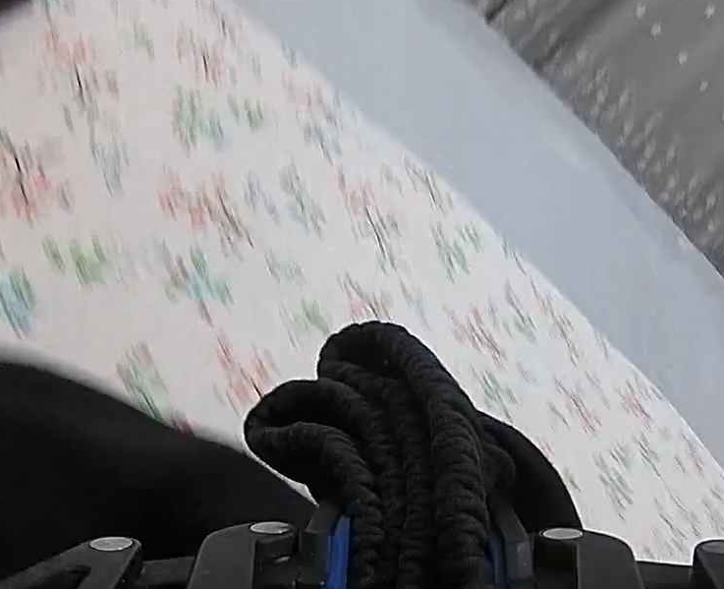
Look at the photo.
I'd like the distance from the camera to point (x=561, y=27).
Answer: 213 centimetres
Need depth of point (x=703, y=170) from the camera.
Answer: 225 centimetres
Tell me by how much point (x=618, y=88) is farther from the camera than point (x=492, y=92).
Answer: 125 centimetres
